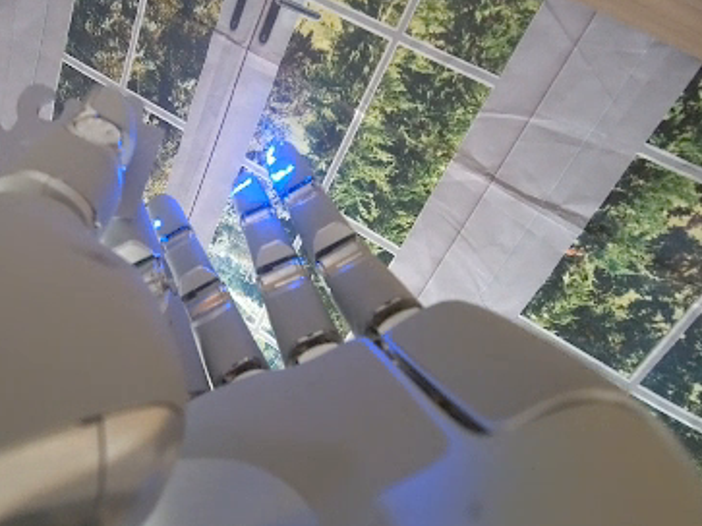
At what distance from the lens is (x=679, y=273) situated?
54.9cm

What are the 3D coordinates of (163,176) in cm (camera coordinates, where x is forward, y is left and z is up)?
(59.6, 27.8, 11.9)

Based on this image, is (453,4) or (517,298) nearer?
(453,4)

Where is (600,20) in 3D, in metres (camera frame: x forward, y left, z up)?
(0.504, -0.231, 0.219)

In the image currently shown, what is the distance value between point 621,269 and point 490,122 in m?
0.198

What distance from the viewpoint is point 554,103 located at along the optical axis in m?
0.524

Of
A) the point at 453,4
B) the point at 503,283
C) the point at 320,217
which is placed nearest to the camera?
the point at 320,217

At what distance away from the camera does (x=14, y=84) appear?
59.5 centimetres

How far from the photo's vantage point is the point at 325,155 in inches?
22.07

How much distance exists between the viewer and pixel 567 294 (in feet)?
1.850

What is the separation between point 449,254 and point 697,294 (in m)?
0.231

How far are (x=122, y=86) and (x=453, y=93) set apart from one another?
1.456 feet

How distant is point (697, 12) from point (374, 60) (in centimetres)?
26.1

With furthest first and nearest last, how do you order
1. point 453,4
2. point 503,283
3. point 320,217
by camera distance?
point 503,283
point 453,4
point 320,217

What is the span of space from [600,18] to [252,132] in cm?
37.4

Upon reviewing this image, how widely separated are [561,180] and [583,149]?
0.033 m

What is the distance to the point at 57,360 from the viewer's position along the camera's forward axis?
0.042 metres

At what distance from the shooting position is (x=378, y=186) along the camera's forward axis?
1.838 ft

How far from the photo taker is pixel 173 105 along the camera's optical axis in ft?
1.869

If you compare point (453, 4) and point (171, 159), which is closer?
point (453, 4)

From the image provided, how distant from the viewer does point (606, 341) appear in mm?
570

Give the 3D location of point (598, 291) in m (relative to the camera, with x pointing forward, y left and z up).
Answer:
(0.560, -0.255, -0.028)
